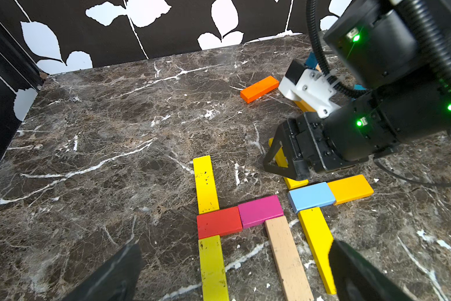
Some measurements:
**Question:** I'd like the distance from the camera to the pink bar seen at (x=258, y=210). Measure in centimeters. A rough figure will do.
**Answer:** 27 centimeters.

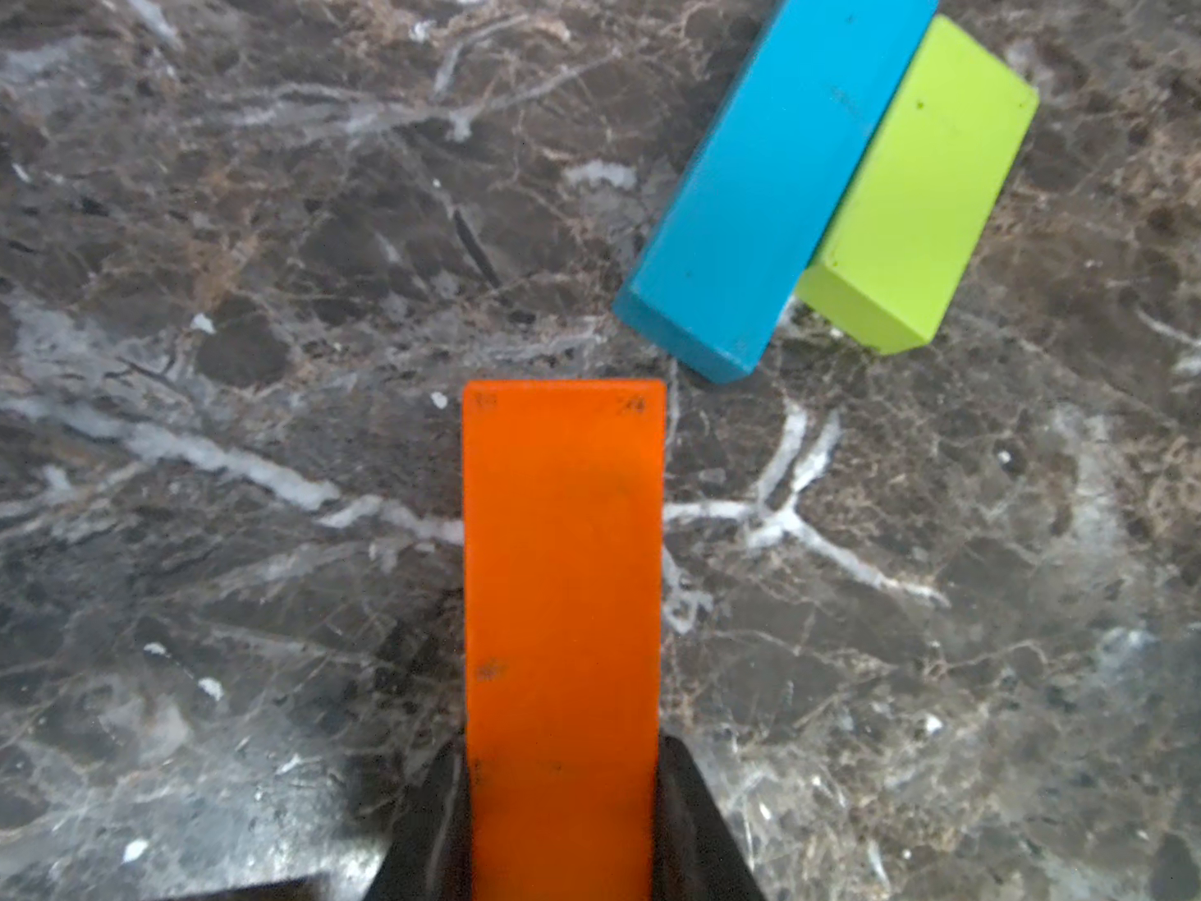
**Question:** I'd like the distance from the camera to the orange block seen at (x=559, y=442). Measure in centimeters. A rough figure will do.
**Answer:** 8 centimeters.

